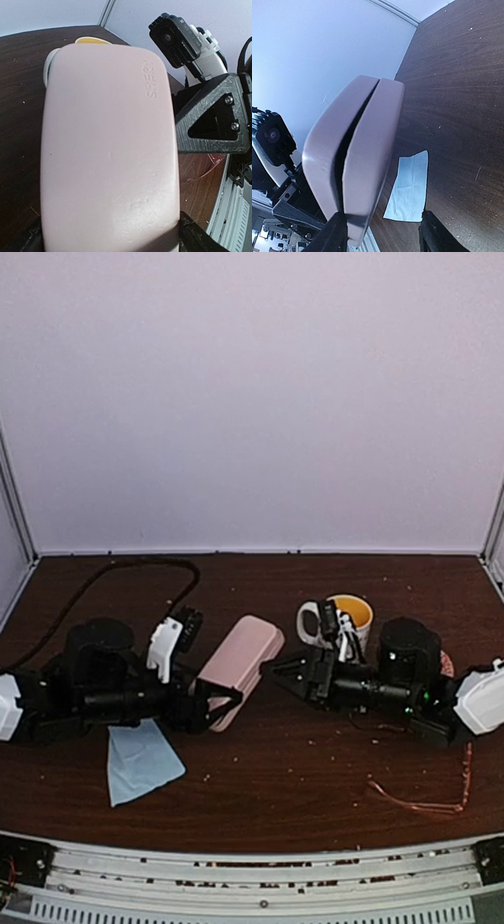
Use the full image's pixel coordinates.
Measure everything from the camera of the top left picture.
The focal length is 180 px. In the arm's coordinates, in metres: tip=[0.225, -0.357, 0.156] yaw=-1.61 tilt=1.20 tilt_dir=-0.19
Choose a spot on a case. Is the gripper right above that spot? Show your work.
Case: at (108, 136)
Going straight down, the gripper lands at: (114, 222)
Error right in the picture ≈ -0.019 m
Error up in the picture ≈ 0.028 m
Picture right, in the arm's axes = (cos(yaw), sin(yaw)) = (cos(-1.61), sin(-1.61)) = (-0.039, -0.999)
Picture up, in the arm's axes = (-sin(yaw), cos(yaw)) = (0.999, -0.039)
Move = error right × picture right + error up × picture up = -0.019 × (-0.039, -0.999) + 0.028 × (0.999, -0.039) = (0.029, 0.018) m
New position = tip + move = (0.225, -0.357) + (0.029, 0.018) = (0.254, -0.339) m
Distance to move = √(0.029² + 0.018²) = 0.034 m
Lined up (within 0.02 m)? 0.034 ≥ 0.02, so no
